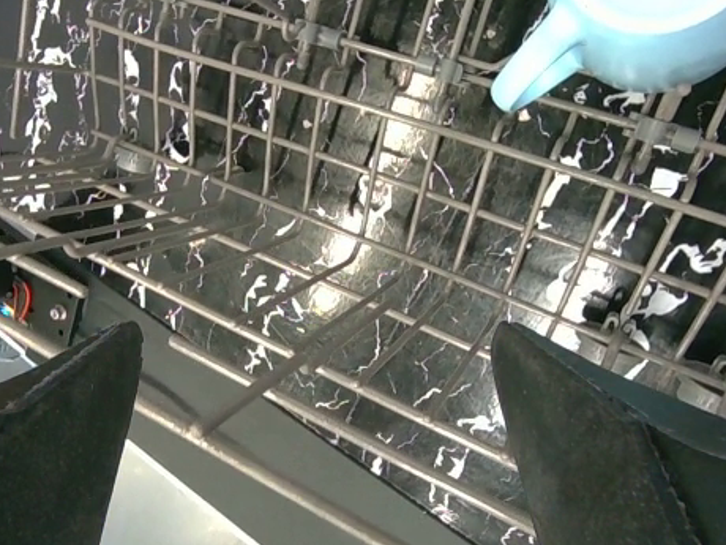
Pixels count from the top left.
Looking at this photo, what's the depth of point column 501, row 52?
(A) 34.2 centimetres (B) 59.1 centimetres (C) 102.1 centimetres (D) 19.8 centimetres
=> (A) 34.2 centimetres
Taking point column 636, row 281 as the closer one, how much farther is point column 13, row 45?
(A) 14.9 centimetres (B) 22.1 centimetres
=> (A) 14.9 centimetres
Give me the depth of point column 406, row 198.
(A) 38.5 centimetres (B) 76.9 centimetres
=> (A) 38.5 centimetres
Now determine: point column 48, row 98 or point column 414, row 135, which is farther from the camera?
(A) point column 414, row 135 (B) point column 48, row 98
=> (B) point column 48, row 98
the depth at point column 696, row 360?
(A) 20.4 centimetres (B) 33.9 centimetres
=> (B) 33.9 centimetres
